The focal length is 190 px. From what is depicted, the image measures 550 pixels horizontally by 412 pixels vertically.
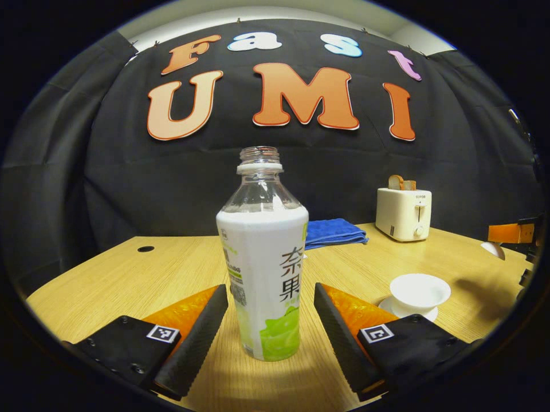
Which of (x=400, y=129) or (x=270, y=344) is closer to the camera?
(x=270, y=344)

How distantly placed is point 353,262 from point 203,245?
1.349 ft

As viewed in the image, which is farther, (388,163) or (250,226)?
(388,163)

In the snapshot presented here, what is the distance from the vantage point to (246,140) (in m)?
0.55

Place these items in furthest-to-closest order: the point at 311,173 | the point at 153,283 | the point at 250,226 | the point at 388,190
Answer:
the point at 311,173
the point at 388,190
the point at 153,283
the point at 250,226

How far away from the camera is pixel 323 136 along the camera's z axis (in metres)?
0.55

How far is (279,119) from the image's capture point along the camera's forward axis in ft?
1.75

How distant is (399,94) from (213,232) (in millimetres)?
951

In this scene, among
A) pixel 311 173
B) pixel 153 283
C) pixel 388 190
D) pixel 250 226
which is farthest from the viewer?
pixel 311 173

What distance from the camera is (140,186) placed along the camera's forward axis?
52.2 cm

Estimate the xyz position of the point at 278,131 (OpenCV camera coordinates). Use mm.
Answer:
(13, -271, 546)

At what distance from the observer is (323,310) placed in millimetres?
111

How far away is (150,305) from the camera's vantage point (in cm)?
20.3

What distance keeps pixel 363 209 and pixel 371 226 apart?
77 mm

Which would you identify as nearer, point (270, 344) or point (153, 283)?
point (270, 344)

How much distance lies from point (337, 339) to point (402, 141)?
0.74 metres

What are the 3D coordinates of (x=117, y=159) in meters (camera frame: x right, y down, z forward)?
(-0.593, -0.204, 0.482)

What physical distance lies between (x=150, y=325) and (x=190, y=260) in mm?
379

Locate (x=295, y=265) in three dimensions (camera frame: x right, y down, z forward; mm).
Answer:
(13, 43, 111)

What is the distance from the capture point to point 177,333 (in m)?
0.06

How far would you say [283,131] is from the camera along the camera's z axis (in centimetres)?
54.6

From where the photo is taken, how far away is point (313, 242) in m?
0.45

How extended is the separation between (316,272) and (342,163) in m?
0.42
